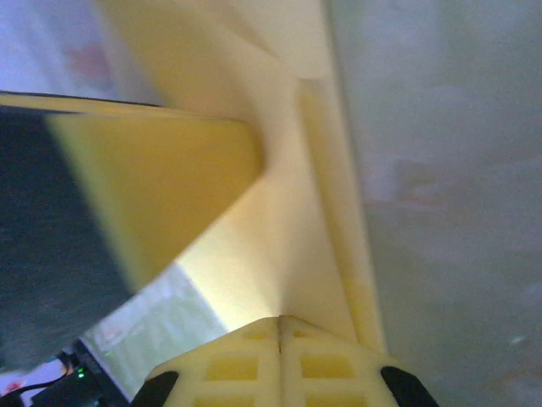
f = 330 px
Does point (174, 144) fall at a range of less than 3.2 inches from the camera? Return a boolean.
True

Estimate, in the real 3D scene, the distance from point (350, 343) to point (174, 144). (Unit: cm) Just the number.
5.7

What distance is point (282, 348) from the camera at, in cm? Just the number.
7.2

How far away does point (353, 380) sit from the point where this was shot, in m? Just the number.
0.060

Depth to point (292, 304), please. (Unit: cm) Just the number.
9.6

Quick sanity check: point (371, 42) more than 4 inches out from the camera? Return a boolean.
False

